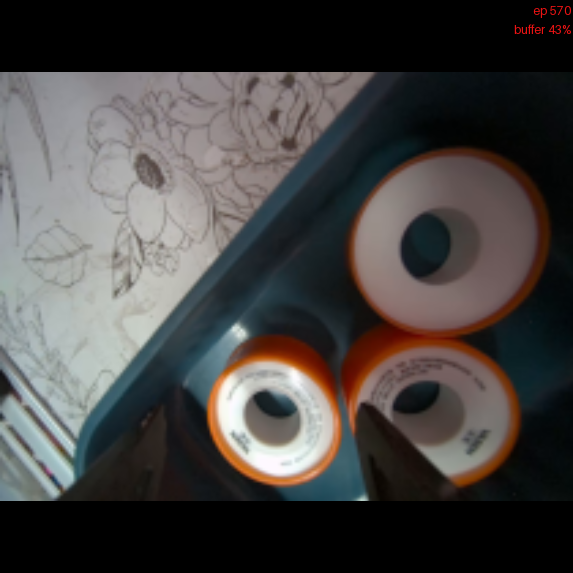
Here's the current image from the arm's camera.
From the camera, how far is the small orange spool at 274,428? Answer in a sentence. From the viewpoint of this photo, the small orange spool at 274,428 is 13.6 centimeters away.
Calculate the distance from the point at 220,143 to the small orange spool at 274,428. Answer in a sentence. The distance from the point at 220,143 to the small orange spool at 274,428 is 15.3 centimeters.
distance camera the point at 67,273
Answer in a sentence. The estimated depth of the point at 67,273 from the camera is 15.3 centimeters.
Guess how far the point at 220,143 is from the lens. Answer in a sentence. The z-distance from the camera to the point at 220,143 is 13.3 centimeters.
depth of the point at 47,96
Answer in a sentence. The estimated depth of the point at 47,96 from the camera is 13.5 centimeters.
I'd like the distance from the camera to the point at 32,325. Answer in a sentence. The point at 32,325 is at a depth of 16.2 centimeters.
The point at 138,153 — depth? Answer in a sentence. Along the camera's viewing axis, the point at 138,153 is 13.7 centimeters out.
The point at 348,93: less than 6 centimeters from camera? Nope
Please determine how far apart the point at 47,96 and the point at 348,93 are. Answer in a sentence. The segment joining the point at 47,96 and the point at 348,93 has a length of 18.4 centimeters.
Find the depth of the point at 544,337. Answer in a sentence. Looking through the camera, the point at 544,337 is about 13.3 centimeters away.
